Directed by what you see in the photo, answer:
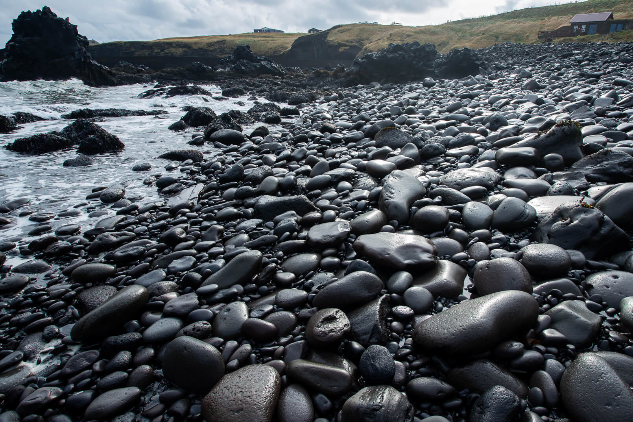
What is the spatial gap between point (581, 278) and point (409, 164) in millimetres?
2670

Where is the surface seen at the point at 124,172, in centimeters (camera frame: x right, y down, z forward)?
(-336, -68, 600)

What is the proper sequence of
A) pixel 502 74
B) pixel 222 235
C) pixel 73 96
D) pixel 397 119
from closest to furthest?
pixel 222 235, pixel 397 119, pixel 502 74, pixel 73 96

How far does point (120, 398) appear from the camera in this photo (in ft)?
6.38

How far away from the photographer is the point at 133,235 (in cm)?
374

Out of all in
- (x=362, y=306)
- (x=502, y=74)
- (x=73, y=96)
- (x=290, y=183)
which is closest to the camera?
(x=362, y=306)

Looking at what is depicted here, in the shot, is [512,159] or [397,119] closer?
[512,159]

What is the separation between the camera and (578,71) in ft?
32.8

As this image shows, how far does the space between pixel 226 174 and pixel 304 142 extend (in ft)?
6.79

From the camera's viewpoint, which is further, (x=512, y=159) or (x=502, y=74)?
(x=502, y=74)

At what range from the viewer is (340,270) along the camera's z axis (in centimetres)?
276

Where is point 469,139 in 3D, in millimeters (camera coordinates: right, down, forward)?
(2404, -1118, 4959)

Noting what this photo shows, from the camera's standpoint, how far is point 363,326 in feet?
6.78

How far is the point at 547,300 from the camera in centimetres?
203

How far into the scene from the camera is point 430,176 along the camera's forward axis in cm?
407

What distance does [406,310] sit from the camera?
2148mm

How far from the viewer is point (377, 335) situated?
6.56 feet

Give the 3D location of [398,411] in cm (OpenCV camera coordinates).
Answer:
(40, 96, 157)

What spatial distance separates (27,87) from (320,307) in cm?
2053

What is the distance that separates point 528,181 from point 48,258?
505 centimetres

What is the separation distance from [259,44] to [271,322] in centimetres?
6614

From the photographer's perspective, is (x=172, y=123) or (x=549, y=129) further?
(x=172, y=123)

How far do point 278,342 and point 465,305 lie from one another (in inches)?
47.3
